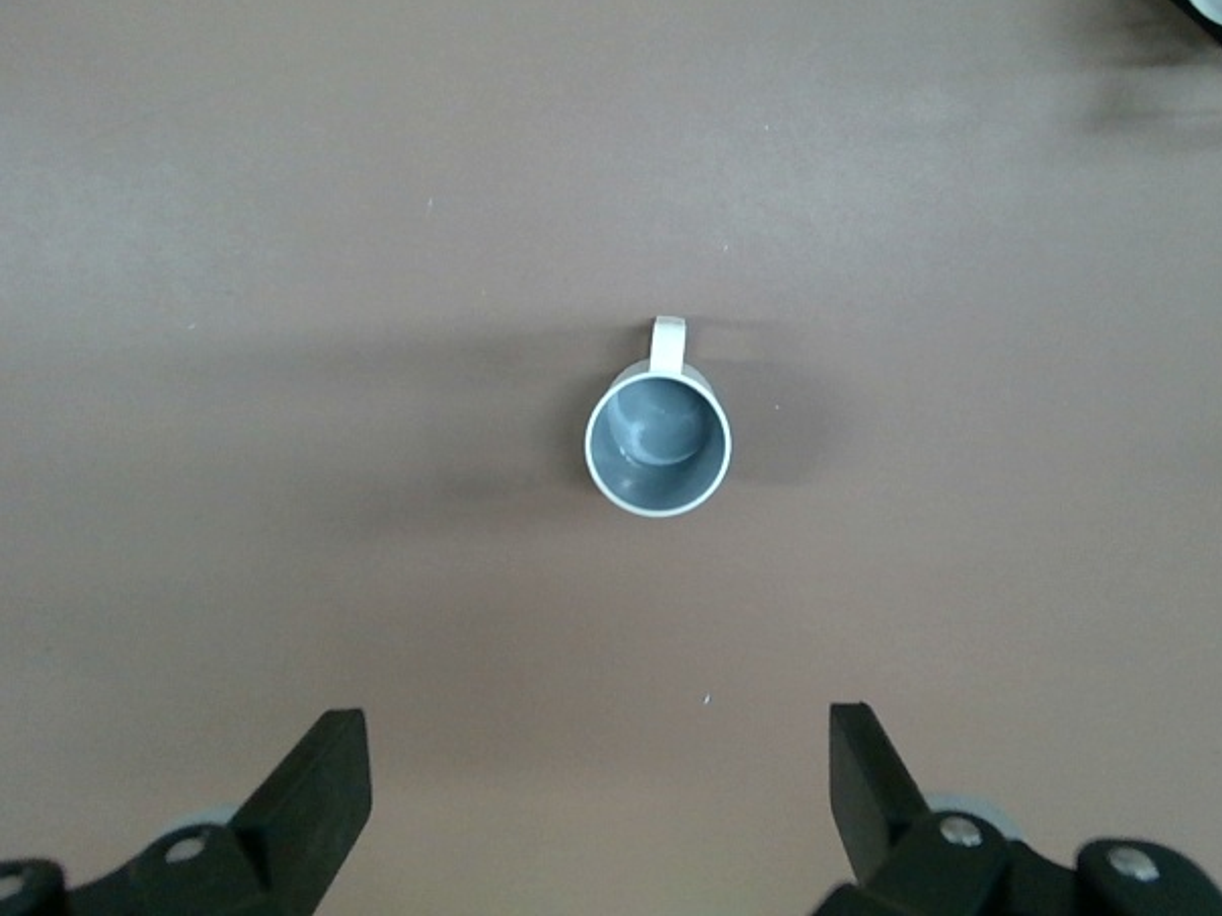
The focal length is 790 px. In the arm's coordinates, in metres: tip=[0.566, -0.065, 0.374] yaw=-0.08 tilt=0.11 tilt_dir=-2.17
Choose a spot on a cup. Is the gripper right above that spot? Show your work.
Cup: pixel (659, 444)
Spot straight below the gripper: (661, 405)
Offset right in the picture ≈ -0.002 m
Offset up in the picture ≈ -0.027 m
Picture right, in the arm's axes = (cos(yaw), sin(yaw)) = (cos(-0.08), sin(-0.08)) = (0.997, -0.080)
Picture up, in the arm's axes = (-sin(yaw), cos(yaw)) = (0.080, 0.997)
Move = offset right * picture right + offset up * picture up = -0.002 * (0.997, -0.080) + (-0.027) * (0.080, 0.997) = (-0.004, -0.027) m
New position = tip + move = (0.566, -0.065) + (-0.004, -0.027) = (0.562, -0.092) m
Length of the move = sqrt((-0.004)^2 + (-0.027)^2) = 0.027 m
Lined up (within 0.02 m)? 0.027 >= 0.02, so no
